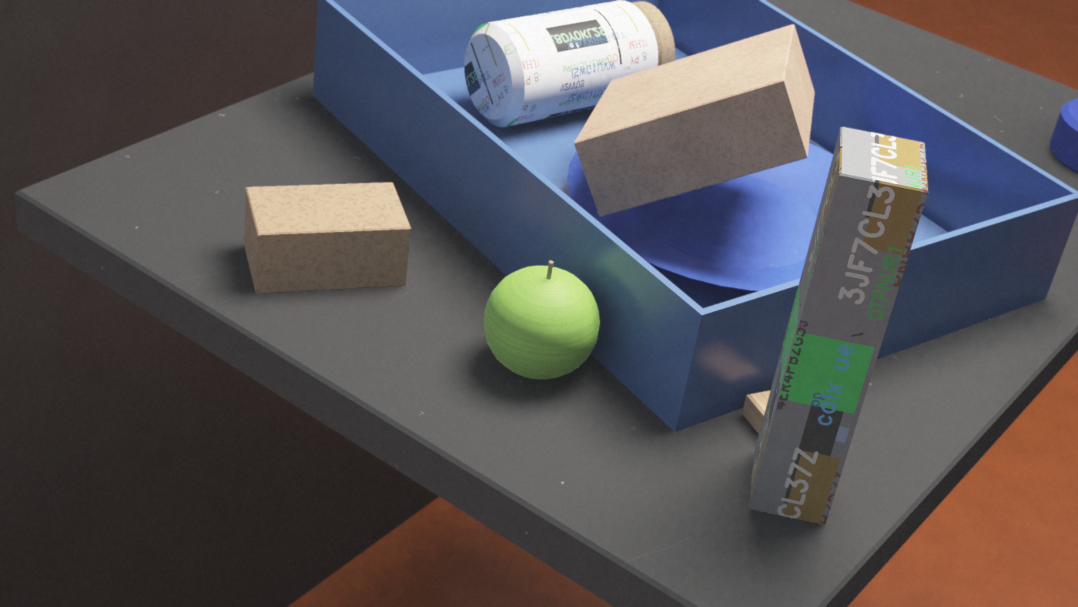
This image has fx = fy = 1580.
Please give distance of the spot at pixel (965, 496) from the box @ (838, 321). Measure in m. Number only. 1.377
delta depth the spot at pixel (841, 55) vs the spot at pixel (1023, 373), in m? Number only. 0.160
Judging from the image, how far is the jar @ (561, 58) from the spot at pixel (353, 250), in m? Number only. 0.242
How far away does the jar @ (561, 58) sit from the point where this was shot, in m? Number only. 1.046
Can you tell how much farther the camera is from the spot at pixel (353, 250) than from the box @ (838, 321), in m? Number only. 0.166
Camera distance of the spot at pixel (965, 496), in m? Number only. 2.010
